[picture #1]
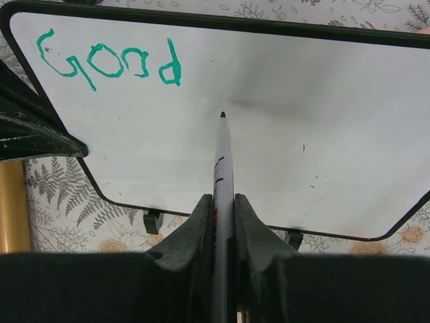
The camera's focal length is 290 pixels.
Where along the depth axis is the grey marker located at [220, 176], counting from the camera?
140 mm
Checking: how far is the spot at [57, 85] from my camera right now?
200 mm
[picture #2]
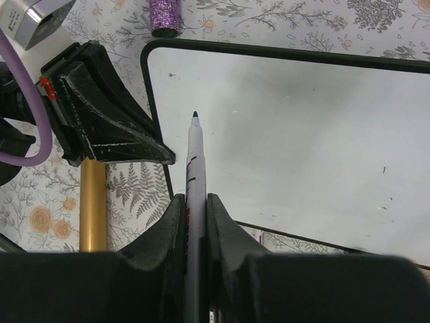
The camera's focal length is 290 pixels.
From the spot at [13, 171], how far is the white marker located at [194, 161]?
257 mm
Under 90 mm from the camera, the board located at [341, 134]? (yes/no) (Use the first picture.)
No
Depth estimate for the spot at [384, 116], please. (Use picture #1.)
172 mm
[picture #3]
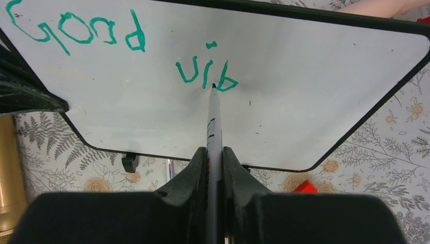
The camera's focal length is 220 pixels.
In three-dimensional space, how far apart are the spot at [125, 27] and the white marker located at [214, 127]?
87 mm
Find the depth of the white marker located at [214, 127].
145 mm
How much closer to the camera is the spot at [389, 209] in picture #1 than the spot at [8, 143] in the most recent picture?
46 mm
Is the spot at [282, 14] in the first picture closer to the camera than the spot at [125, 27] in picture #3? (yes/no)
No
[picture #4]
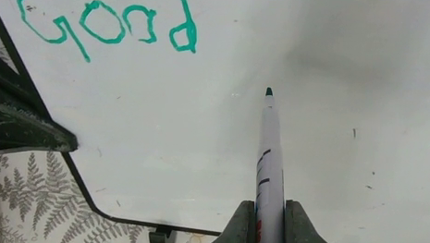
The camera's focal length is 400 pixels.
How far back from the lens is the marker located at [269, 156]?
145 mm
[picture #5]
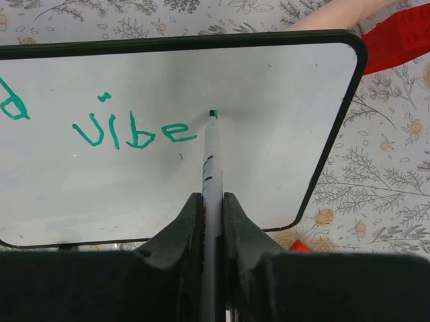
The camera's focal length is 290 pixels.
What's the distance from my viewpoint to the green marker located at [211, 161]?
147 mm
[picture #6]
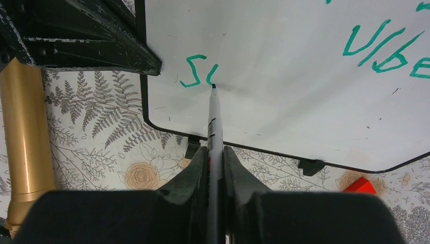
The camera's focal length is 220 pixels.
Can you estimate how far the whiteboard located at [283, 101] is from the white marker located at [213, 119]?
71 mm
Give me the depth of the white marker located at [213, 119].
149 mm
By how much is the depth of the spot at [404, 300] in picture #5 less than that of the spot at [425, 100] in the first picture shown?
129 mm
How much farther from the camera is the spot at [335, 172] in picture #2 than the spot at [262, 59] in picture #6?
93 mm
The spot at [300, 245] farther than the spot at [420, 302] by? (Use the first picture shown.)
292 mm
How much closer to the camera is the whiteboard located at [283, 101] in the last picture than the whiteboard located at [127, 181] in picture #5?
35 mm
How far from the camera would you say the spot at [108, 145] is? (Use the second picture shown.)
274 mm
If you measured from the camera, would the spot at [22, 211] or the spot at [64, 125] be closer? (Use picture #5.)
The spot at [64, 125]
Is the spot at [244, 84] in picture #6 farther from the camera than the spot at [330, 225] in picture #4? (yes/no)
No
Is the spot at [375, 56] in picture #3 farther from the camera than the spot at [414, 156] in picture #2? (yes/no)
No
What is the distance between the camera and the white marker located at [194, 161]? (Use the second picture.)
148 mm
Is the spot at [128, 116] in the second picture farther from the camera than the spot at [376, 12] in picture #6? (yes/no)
Yes
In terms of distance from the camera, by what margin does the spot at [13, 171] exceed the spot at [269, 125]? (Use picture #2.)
71 mm
